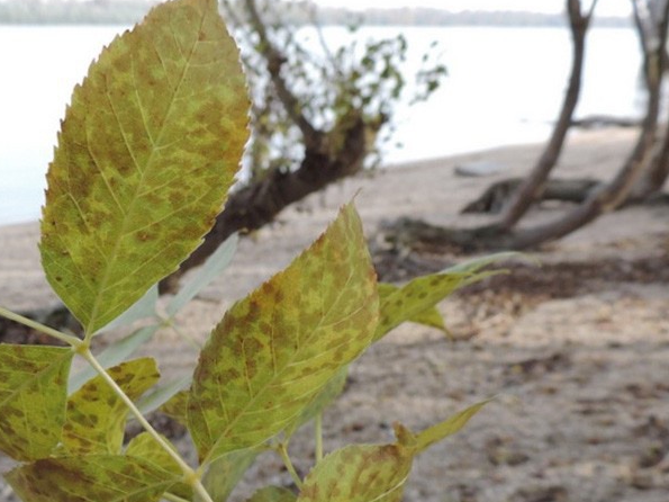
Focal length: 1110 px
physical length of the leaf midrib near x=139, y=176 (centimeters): 9.0
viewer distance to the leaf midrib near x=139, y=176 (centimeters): 28.1
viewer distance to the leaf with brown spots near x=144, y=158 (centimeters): 28.0
